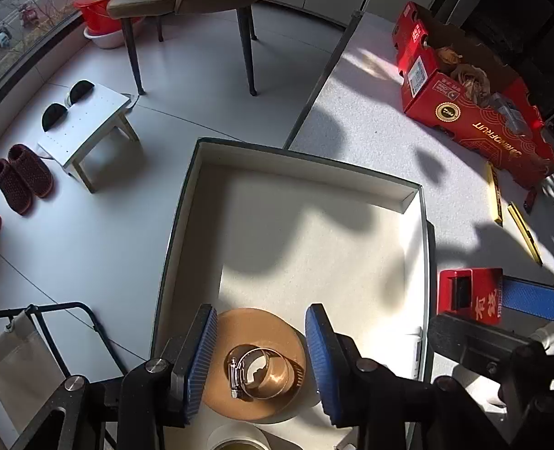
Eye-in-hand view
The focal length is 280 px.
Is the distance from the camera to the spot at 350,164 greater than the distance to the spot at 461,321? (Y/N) Y.
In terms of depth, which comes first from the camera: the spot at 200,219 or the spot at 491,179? spot at 200,219
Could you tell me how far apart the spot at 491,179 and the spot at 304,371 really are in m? 0.364
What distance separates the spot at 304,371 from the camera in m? 0.178
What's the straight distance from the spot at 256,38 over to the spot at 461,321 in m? 1.370
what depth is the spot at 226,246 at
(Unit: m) 0.216
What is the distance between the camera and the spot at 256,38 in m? 1.098
